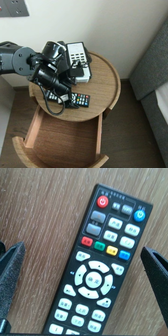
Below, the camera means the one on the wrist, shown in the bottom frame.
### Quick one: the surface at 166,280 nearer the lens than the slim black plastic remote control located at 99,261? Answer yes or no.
yes

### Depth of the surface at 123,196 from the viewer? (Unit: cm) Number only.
13.1

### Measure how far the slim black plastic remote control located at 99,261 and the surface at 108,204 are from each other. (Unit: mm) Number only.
48

